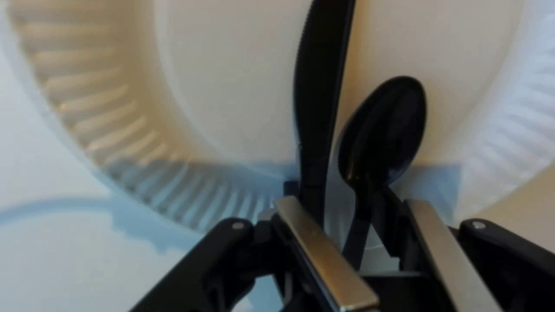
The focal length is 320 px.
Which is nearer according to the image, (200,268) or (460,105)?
(200,268)

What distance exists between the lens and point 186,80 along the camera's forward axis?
15.0cm

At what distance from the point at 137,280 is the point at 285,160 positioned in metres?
0.109

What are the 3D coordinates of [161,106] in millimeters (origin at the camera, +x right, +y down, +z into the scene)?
(-54, -23, 146)

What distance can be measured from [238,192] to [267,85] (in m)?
0.055

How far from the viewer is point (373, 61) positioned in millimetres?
152

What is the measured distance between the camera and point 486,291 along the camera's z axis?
7.6 centimetres

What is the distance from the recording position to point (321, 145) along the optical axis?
0.149 meters

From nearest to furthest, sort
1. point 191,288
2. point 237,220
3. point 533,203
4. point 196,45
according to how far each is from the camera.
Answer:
point 191,288 → point 237,220 → point 196,45 → point 533,203

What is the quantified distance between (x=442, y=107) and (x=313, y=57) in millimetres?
74

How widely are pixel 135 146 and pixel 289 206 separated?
7.3cm

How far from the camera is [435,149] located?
0.544 ft

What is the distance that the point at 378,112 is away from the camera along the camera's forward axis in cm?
15.2

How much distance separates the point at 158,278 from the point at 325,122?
129 millimetres

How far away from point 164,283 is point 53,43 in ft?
0.353

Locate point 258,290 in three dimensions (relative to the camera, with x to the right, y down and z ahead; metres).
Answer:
(-0.012, 0.079, 0.188)

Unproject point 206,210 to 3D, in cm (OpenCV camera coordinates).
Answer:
(-3.5, 2.6, 15.5)

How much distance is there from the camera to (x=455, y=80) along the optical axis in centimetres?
16.0

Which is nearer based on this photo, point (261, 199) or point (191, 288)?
point (191, 288)

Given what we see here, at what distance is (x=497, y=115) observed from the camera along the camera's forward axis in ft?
0.517

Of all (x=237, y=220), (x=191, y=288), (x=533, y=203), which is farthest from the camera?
(x=533, y=203)

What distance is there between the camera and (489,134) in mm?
159

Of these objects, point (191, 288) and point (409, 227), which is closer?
point (191, 288)
